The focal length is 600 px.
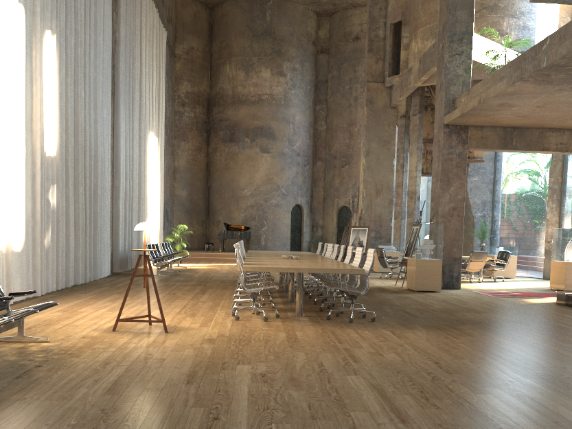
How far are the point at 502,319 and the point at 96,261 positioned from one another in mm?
8589

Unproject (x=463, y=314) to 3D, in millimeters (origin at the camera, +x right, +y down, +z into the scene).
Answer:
(2848, 1589, 9503)

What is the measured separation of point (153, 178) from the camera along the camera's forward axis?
2062 cm

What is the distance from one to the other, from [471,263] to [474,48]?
5551 millimetres

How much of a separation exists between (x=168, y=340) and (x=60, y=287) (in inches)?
200

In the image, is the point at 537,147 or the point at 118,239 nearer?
the point at 537,147

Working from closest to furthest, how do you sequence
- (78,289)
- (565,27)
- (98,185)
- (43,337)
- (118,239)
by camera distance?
(43,337)
(565,27)
(78,289)
(98,185)
(118,239)

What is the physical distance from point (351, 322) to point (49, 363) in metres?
4.18

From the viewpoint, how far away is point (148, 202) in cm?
1997

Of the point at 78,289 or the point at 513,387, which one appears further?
the point at 78,289

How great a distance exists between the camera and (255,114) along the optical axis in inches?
1086

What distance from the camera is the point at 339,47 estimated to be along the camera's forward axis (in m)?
29.0

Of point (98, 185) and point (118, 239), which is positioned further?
point (118, 239)

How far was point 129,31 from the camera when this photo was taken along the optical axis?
1681 centimetres

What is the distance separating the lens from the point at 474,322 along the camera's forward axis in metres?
8.57

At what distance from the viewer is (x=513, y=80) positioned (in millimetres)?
10554

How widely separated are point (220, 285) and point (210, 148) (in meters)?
16.2

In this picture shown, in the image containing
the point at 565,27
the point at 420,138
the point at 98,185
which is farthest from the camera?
the point at 420,138

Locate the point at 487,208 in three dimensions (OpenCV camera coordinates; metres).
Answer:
(6.95, -0.20, 20.90)

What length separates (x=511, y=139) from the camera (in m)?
14.4

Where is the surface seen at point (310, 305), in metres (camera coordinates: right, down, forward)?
(0.41, 1.54, 10.08)

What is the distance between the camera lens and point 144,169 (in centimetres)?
1922

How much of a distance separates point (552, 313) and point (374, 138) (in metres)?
12.2
